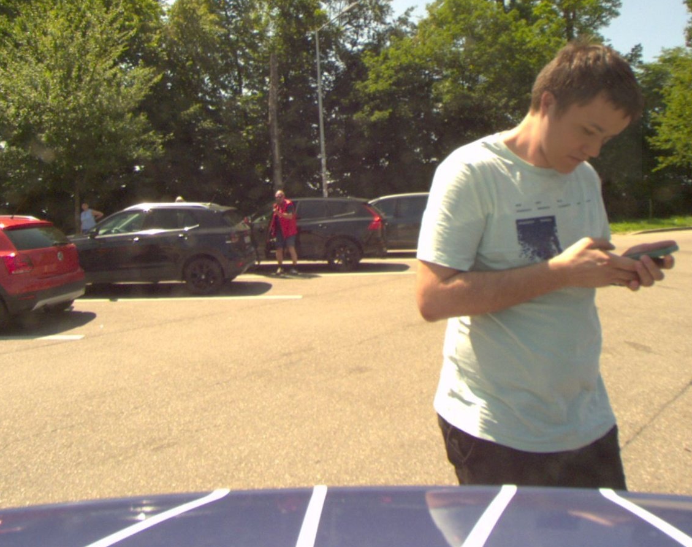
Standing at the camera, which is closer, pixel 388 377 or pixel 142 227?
pixel 388 377

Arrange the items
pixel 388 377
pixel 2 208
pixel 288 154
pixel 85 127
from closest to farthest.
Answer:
pixel 388 377 < pixel 85 127 < pixel 2 208 < pixel 288 154

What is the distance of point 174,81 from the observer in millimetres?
24268

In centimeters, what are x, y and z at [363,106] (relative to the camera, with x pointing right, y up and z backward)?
(93, 982, -3189)

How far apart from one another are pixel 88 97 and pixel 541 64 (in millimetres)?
22752

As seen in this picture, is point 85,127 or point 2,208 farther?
point 2,208

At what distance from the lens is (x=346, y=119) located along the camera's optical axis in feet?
103

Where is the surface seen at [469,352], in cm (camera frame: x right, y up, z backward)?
(28, -17, -133)

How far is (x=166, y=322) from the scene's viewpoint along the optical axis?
812 cm

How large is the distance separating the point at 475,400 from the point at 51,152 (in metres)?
17.5

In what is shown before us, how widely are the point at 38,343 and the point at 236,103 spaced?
1862 centimetres

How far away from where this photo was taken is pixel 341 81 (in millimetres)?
28971

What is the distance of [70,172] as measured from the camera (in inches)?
658

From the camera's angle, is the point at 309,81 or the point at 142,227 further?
the point at 309,81

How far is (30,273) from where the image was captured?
22.8ft

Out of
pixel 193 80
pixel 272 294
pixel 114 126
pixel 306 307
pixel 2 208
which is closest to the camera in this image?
pixel 306 307

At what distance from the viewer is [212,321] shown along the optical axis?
811 cm

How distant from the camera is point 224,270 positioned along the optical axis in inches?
374

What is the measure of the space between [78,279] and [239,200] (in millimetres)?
16707

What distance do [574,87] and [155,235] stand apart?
21.2 m

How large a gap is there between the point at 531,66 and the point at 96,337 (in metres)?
25.2

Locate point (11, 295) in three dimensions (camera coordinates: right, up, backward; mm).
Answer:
(-4111, -263, -6727)

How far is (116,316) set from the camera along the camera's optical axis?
855cm
